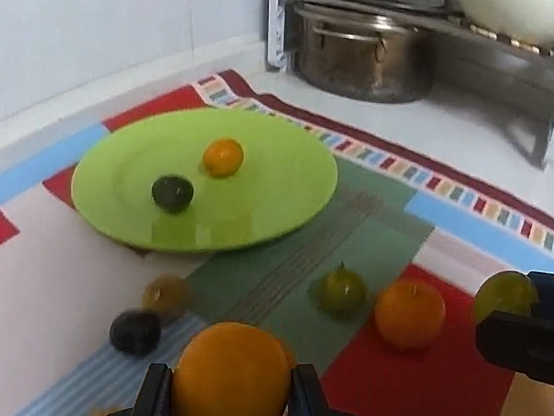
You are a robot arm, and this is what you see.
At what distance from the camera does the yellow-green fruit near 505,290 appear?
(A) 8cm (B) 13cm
(B)
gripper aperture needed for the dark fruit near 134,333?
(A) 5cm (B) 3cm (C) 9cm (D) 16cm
(B)
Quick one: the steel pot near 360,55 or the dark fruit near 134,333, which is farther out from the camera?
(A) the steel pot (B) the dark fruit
(A)
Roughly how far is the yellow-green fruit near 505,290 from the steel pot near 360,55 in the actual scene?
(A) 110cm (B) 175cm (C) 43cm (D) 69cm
(C)
